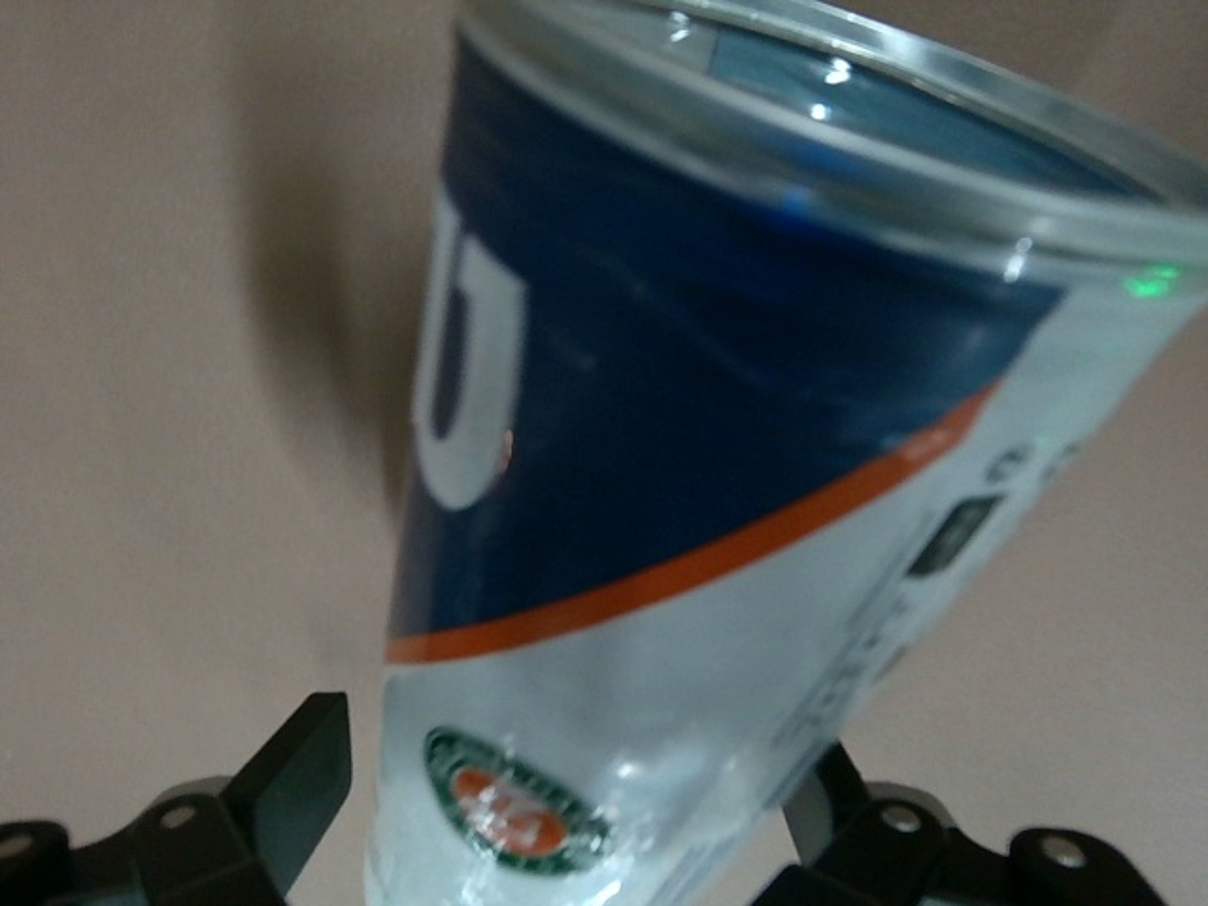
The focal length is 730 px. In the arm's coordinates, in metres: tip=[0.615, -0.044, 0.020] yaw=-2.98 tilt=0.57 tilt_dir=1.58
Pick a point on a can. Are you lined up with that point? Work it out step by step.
Can: at (795, 284)
Where the gripper would land: (564, 737)
Offset right in the image ~ 0.038 m
Offset up in the image ~ 0.106 m
Image right, in the arm's axes = (cos(yaw), sin(yaw)) = (cos(-2.98), sin(-2.98)) = (-0.987, -0.161)
Image up, in the arm's axes = (-sin(yaw), cos(yaw)) = (0.161, -0.987)
Move = offset right * image right + offset up * image up = 0.038 * (-0.987, -0.161) + 0.106 * (0.161, -0.987) = (-0.020, -0.111) m
New position = tip + move = (0.615, -0.044) + (-0.020, -0.111) = (0.595, -0.155) m
Distance to move = sqrt((-0.020)**2 + (-0.111)**2) = 0.113 m
Lined up (within 0.02 m)? 0.113 >= 0.02, so no
